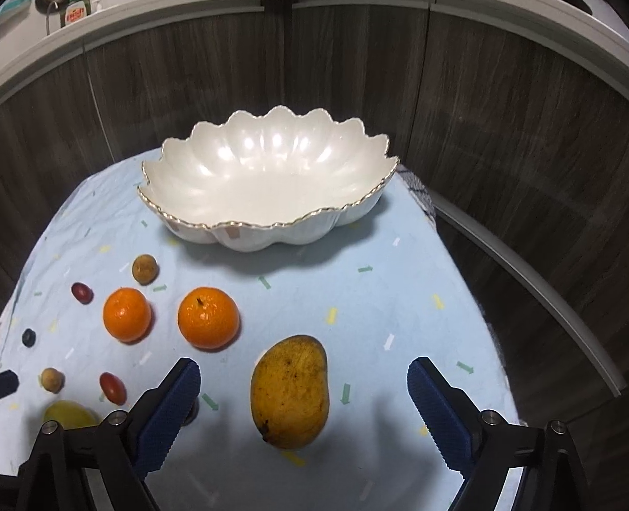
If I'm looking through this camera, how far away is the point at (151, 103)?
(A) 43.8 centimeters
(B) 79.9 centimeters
A

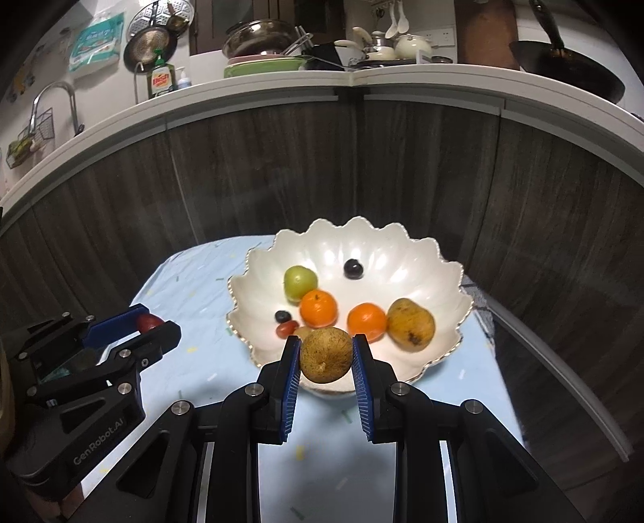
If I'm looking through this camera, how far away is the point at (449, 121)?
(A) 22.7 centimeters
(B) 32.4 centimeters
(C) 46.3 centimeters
B

